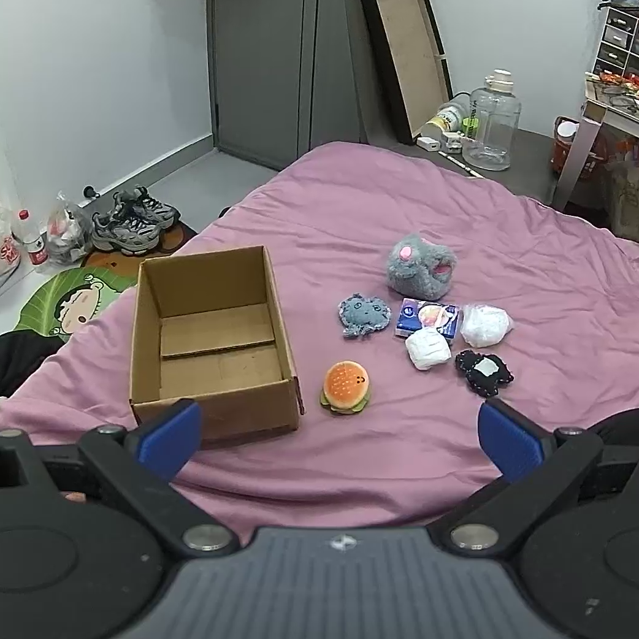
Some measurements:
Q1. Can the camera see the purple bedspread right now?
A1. Yes.

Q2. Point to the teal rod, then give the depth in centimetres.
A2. This photo doesn't show any teal rod.

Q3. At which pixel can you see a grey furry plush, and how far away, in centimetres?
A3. 420,271, 56 cm

